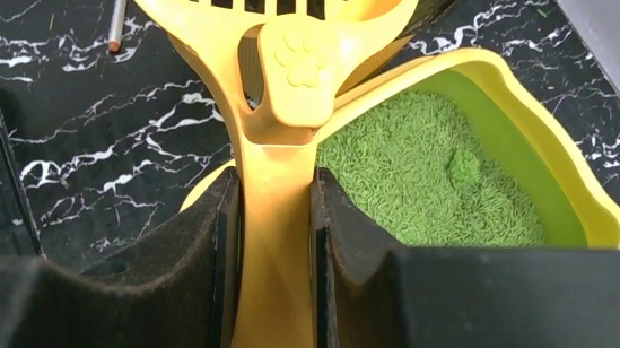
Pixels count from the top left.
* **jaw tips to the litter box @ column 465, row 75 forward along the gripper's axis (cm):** 25.3
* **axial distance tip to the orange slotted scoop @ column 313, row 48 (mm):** 5
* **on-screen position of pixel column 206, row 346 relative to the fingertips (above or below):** below
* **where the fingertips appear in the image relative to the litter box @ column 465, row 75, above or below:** below
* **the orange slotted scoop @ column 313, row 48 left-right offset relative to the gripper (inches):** right 0.4
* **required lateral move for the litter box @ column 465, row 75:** right
